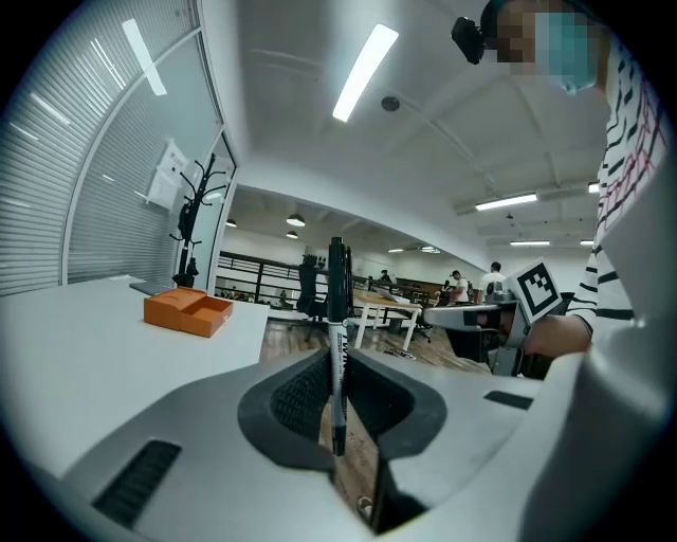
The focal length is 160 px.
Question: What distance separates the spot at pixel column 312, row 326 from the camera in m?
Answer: 2.33

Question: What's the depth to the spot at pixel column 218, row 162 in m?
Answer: 1.51

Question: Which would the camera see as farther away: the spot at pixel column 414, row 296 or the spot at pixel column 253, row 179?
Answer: spot at pixel column 414, row 296

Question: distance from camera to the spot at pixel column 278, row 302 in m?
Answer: 3.28

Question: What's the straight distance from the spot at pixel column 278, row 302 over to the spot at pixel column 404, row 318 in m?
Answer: 2.67

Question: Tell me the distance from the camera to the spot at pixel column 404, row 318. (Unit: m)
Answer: 3.11

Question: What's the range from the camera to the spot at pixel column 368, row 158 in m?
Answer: 2.93

